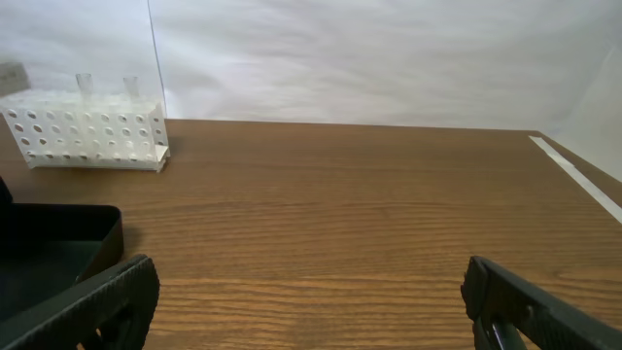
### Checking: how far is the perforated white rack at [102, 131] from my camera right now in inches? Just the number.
16.6

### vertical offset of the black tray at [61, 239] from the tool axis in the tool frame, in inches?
down by 5.4

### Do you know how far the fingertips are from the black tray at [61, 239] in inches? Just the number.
13.6

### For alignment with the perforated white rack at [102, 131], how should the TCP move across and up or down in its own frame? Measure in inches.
left by 11.1, down by 2.8

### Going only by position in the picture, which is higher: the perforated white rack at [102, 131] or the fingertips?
the perforated white rack at [102, 131]

